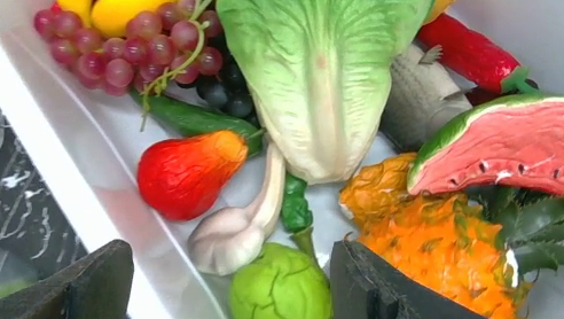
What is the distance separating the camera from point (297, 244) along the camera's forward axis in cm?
35.9

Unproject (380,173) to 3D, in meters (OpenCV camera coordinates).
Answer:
(0.066, 0.010, 0.342)

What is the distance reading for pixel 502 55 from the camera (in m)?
0.335

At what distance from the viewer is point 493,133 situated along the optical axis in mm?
300

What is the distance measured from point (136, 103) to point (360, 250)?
28.7 cm

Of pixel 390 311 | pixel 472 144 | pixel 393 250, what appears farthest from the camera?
pixel 472 144

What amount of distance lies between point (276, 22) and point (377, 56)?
2.50 inches

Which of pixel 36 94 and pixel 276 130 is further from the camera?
pixel 276 130

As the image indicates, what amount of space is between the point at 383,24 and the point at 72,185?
0.193 m

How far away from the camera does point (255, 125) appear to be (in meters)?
0.359

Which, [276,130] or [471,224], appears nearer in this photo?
[471,224]

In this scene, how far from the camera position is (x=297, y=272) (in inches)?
11.90

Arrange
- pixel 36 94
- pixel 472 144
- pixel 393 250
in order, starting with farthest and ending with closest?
pixel 472 144 > pixel 393 250 > pixel 36 94

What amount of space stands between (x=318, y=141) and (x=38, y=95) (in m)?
0.162

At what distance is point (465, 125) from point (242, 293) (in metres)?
0.167

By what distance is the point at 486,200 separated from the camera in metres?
0.319

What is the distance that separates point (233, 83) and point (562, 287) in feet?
0.817

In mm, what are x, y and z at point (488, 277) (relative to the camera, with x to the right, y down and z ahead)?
(110, 63, 266)

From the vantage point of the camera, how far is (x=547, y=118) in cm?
29.3

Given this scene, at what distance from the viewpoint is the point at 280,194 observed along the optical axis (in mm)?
346

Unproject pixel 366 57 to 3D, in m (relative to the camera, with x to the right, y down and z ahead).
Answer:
(0.050, -0.060, 0.303)

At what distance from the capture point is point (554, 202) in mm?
299
